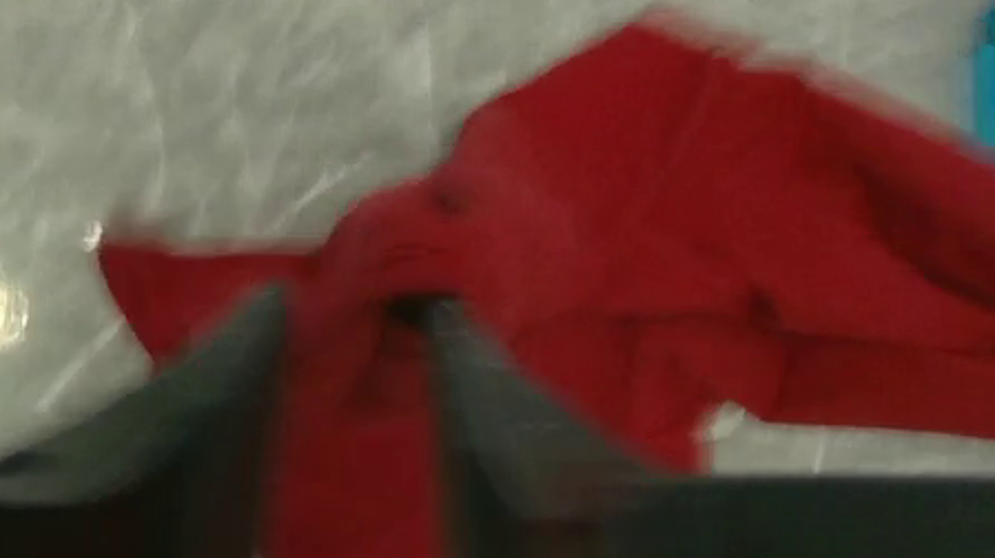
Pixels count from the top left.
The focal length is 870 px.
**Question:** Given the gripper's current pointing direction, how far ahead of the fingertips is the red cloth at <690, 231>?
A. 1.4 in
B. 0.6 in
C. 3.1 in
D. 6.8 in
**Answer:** D

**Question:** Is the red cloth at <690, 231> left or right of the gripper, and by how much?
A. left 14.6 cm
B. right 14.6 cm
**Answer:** B

